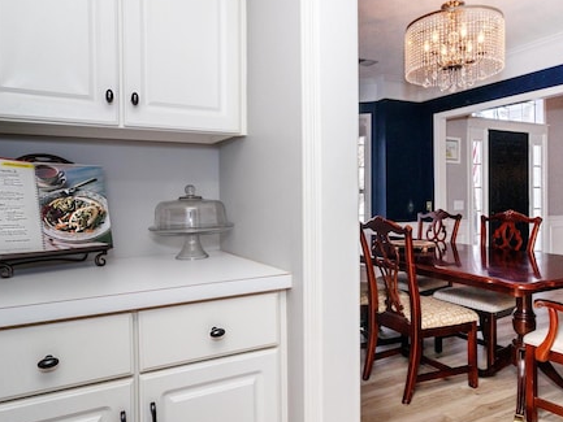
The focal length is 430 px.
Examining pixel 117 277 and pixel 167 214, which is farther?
pixel 167 214

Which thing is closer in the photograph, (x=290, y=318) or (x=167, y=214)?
(x=290, y=318)

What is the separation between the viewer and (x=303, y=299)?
1.20m

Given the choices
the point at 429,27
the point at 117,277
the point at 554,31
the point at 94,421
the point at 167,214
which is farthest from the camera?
the point at 554,31

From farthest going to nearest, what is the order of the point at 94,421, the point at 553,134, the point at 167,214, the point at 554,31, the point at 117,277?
the point at 553,134 > the point at 554,31 > the point at 167,214 > the point at 117,277 > the point at 94,421

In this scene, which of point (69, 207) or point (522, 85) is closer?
point (69, 207)

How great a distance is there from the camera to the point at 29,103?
4.32 feet

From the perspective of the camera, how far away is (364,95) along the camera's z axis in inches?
201

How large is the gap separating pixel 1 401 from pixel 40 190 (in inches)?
27.8

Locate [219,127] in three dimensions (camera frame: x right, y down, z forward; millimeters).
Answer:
(-219, -295, 1548)

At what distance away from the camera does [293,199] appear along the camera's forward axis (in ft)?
4.10

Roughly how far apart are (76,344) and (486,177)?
5.45 metres

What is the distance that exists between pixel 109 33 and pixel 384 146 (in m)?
4.00

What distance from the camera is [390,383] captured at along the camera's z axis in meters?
2.55

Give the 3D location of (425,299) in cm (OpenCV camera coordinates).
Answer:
(89, 55, 263)

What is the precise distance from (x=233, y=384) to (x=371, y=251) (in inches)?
69.2

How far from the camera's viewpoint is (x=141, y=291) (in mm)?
1120

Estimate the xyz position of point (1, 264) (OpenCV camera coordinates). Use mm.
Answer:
(-855, 164, 1380)

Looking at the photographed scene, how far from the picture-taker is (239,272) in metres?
1.34

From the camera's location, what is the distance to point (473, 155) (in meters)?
5.42

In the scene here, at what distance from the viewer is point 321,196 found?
1.17 m

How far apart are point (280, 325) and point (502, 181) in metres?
5.20

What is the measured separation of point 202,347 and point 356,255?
0.50 meters
